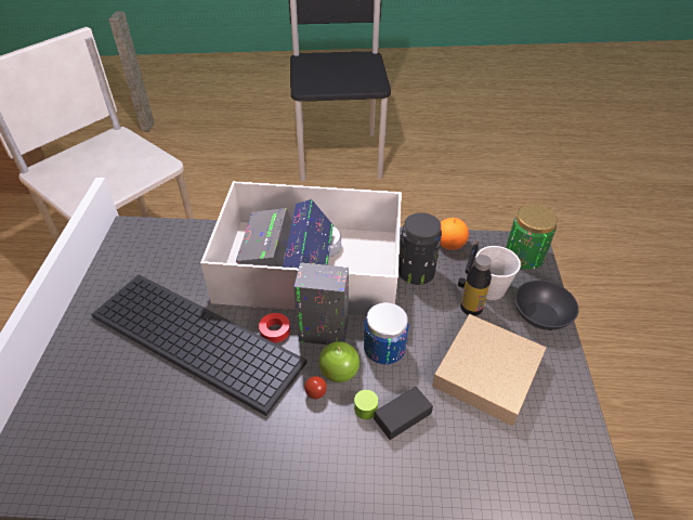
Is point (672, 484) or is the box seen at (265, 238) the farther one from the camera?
point (672, 484)
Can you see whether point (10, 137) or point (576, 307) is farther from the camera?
point (10, 137)
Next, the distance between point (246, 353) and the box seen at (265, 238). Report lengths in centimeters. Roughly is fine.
26
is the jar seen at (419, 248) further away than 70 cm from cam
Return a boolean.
true
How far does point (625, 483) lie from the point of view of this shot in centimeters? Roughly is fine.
166
